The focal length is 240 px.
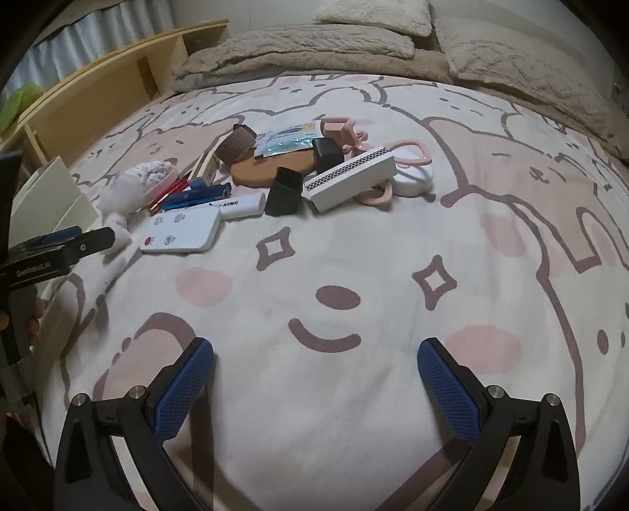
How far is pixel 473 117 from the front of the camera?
0.274 metres

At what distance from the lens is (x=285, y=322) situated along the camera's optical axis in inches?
4.86

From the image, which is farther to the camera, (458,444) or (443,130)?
(443,130)

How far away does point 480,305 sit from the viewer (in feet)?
0.372

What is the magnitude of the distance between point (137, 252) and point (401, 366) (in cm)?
22.7

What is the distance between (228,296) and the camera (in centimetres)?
13.7

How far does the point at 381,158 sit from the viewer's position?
0.148 meters

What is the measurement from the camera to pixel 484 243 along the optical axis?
0.454 ft

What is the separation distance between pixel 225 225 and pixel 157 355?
0.357 feet

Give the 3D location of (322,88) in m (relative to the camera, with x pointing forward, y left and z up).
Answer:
(0.388, -0.012, 0.367)

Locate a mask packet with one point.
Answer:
(291, 138)

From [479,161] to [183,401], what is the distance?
0.311m

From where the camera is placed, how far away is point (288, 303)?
0.130 metres

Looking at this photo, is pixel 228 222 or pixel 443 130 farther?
pixel 443 130

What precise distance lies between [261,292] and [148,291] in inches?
3.70

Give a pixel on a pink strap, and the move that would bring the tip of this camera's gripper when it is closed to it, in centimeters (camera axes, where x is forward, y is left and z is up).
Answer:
(409, 151), offset (3.6, -7.2, 13.0)

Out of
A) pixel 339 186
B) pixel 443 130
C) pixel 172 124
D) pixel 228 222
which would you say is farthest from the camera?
pixel 172 124

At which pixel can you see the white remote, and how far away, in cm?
(181, 234), 16.7 cm

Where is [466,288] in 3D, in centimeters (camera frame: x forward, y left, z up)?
(12.1, -8.6, -1.0)

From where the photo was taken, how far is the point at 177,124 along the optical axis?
0.407 meters
